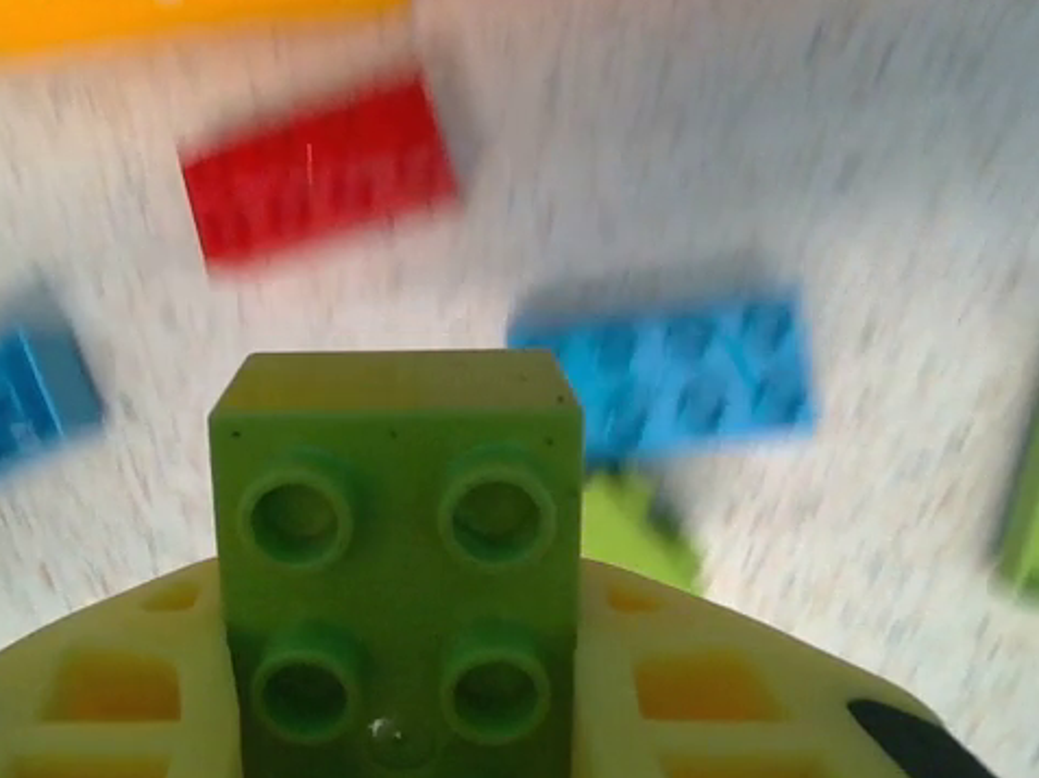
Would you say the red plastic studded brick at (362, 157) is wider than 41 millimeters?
no

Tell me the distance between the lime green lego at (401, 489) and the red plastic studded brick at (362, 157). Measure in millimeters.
140 millimeters

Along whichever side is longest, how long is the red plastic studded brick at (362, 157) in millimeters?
63 millimeters

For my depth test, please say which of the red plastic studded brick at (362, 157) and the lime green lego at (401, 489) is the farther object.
the red plastic studded brick

